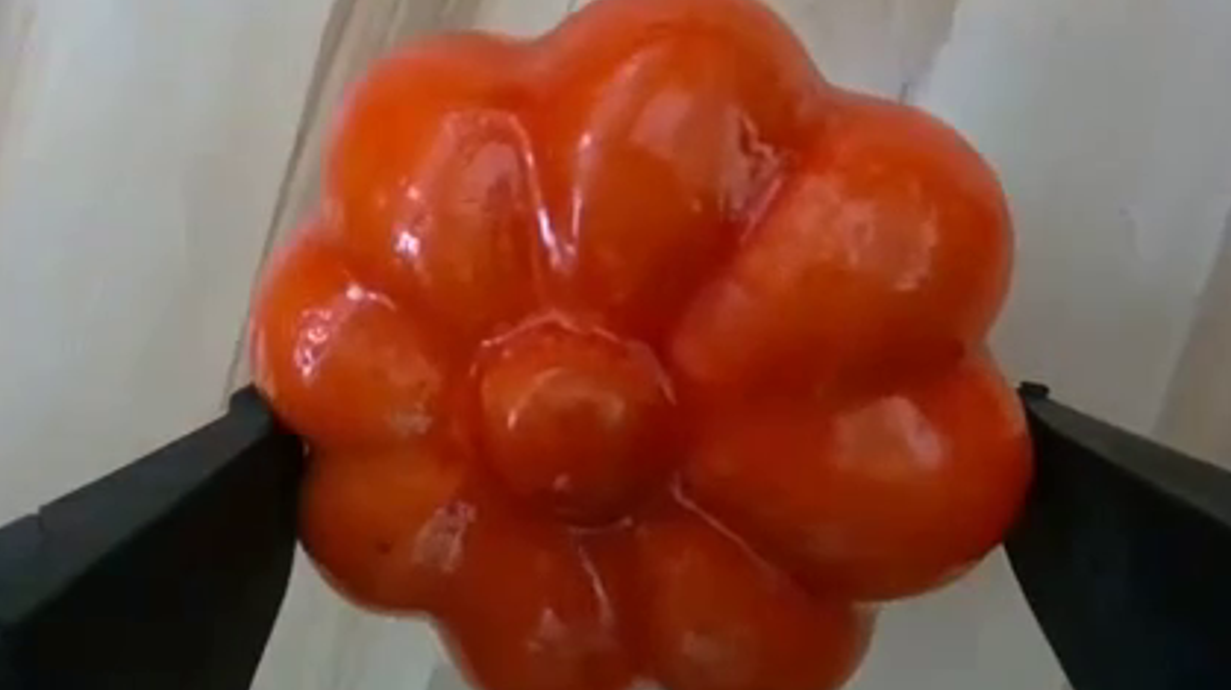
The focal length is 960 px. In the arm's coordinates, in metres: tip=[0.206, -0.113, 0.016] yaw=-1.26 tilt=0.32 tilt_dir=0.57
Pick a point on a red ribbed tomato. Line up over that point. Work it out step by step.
Red ribbed tomato: at (641, 345)
Where the gripper would land: (651, 434)
Gap right in the picture ≈ -0.001 m
Gap up in the picture ≈ 0.013 m
Picture right, in the arm's axes = (cos(yaw), sin(yaw)) = (cos(-1.26), sin(-1.26)) = (0.306, -0.952)
Picture up, in the arm's axes = (-sin(yaw), cos(yaw)) = (0.952, 0.306)
Move = gap right × picture right + gap up × picture up = -0.001 × (0.306, -0.952) + 0.013 × (0.952, 0.306) = (0.012, 0.005) m
Goal = tip + move = (0.206, -0.113) + (0.012, 0.005) = (0.218, -0.108) m
Length of the move = √(0.012² + 0.005²) = 0.013 m
Lined up already (within 0.02 m)? 0.013 < 0.02, so yes
